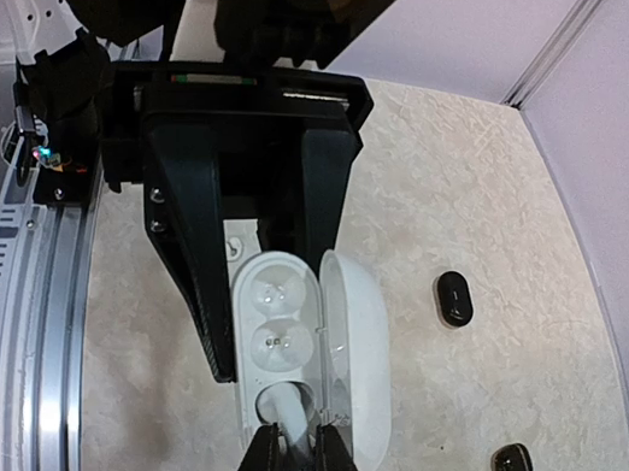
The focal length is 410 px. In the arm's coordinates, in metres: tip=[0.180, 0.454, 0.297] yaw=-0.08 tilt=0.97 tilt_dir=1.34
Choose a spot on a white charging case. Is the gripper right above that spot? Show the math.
White charging case: at (309, 334)
Going straight down, the gripper lands at: (296, 442)
Error right in the picture ≈ 0.004 m
Error up in the picture ≈ 0.028 m
Picture right, in the arm's axes = (cos(yaw), sin(yaw)) = (cos(-0.08), sin(-0.08)) = (0.997, -0.080)
Picture up, in the arm's axes = (-sin(yaw), cos(yaw)) = (0.080, 0.997)
Move = error right · picture right + error up · picture up = 0.004 · (0.997, -0.080) + 0.028 · (0.080, 0.997) = (0.006, 0.028) m
New position = tip + move = (0.180, 0.454) + (0.006, 0.028) = (0.186, 0.482) m
Distance to move = √(0.006² + 0.028²) = 0.029 m
Lined up (within 0.02 m)? 0.029 ≥ 0.02, so no
